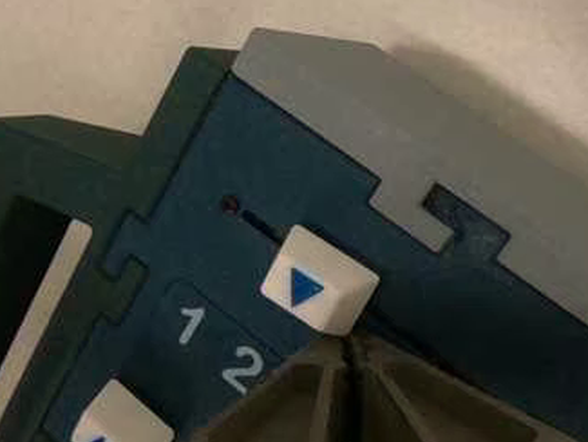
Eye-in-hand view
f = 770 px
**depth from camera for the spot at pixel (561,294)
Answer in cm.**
13.3

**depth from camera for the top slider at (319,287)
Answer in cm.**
13.6

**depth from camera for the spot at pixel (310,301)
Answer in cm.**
13.8

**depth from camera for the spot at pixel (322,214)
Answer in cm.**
14.7

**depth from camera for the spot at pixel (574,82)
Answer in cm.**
20.7

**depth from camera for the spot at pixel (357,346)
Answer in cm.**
12.7

